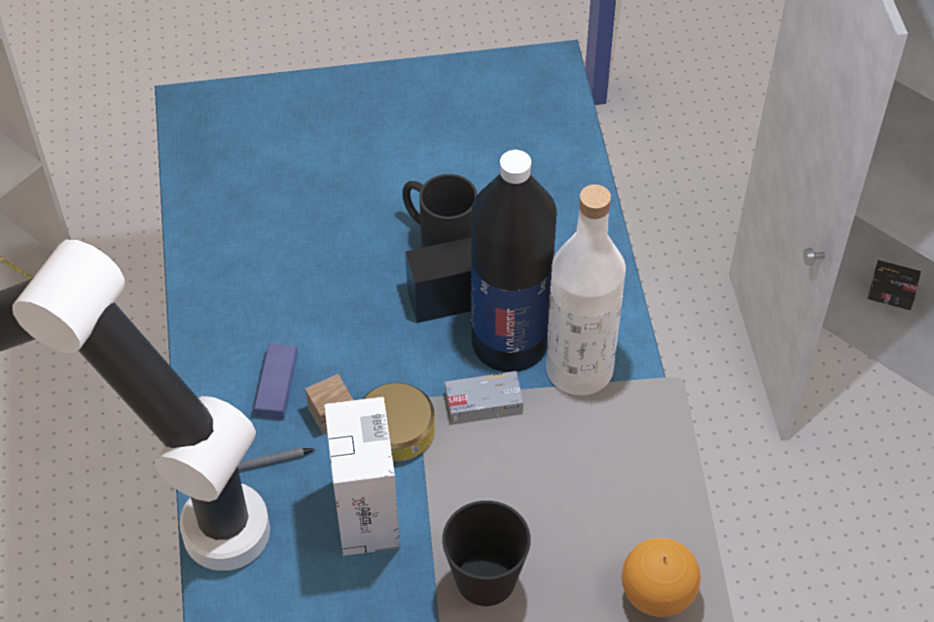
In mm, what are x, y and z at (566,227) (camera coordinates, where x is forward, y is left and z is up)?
(2007, -119, 100)

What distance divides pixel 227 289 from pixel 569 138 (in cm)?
46.9

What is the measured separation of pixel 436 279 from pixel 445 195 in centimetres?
12.9

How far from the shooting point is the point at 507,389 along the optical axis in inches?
72.61

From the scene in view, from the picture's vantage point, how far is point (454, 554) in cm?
170.9

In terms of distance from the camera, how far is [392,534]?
5.672 feet

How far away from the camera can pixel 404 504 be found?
5.864 ft

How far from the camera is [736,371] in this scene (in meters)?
2.92

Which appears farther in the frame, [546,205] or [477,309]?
[477,309]

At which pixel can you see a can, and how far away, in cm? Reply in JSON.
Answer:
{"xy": [406, 418], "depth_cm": 180.7}

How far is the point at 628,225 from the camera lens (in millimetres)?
3116

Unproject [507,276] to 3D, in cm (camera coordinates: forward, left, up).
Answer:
(174.0, -4.2, 3.6)

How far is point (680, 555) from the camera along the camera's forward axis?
1671 millimetres

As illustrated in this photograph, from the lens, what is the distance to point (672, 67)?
3.35m

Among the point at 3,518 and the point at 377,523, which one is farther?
the point at 3,518

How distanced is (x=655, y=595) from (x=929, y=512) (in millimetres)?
1246

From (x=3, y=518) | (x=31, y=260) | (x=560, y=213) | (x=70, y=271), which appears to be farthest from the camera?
(x=31, y=260)

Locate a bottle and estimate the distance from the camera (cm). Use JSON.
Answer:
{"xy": [586, 301], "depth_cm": 172.2}

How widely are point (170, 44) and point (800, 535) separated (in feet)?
5.25
